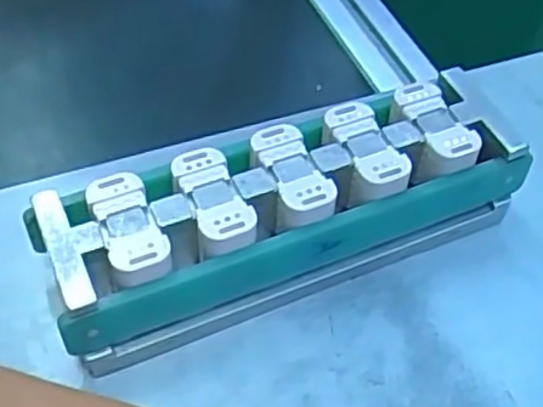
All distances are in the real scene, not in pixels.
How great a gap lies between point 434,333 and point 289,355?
0.194 feet

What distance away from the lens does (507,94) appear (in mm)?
391

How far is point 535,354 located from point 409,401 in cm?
5.7

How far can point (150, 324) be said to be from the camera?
0.921 feet

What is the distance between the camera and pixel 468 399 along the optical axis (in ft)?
0.938

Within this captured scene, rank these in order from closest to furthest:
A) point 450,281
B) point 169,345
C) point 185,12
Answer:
point 169,345 → point 450,281 → point 185,12

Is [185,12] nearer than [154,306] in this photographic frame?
No

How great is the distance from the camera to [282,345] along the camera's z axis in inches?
11.74

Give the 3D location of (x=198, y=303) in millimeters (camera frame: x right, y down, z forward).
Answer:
(-27, 37, 285)

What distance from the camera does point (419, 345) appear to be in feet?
0.984

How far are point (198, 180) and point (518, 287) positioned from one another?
14.2 centimetres

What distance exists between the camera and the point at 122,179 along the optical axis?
0.930ft

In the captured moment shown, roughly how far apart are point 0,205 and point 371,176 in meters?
0.160

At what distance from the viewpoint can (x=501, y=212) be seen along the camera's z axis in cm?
33.5

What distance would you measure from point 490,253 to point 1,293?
20.4cm

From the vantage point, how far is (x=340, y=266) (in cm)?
30.9

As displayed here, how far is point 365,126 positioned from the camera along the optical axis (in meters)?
0.311

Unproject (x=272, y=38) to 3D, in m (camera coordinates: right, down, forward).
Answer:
(0.001, -0.103, 0.474)

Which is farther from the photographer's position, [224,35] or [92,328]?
[224,35]

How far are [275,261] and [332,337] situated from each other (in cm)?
4.0

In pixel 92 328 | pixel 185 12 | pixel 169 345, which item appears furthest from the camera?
pixel 185 12

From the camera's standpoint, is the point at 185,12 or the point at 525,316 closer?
the point at 525,316

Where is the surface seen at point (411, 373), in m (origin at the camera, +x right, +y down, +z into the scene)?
(0.054, 0.065, 0.292)
